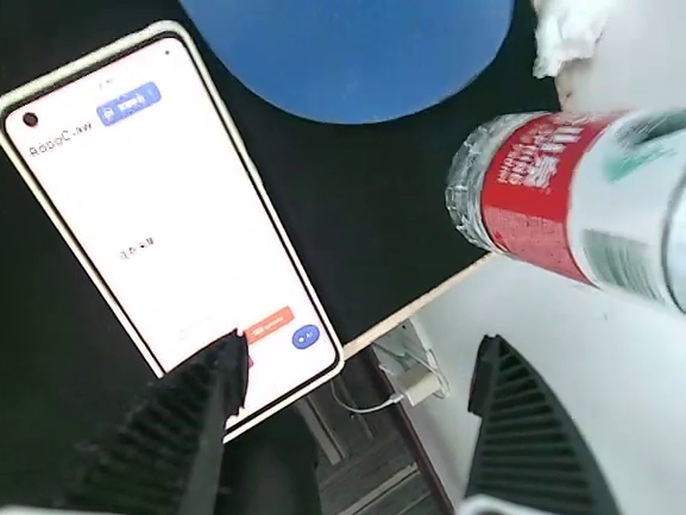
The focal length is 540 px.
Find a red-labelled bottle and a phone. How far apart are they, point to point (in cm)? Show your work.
Red-labelled bottle: pixel (573, 202), depth ≈ 17.9 cm
Phone: pixel (151, 202), depth ≈ 21.1 cm
Difference in the image plane ≈ 14.9 cm
Depth difference = 21.1 - 17.9 = 3.2 cm
Distance = √(difference in the image plane² + depth difference²) = √(14.9² + 3.2²) = 15.2 cm
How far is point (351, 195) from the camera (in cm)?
24.8
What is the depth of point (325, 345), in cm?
25.1
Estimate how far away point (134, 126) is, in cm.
20.3
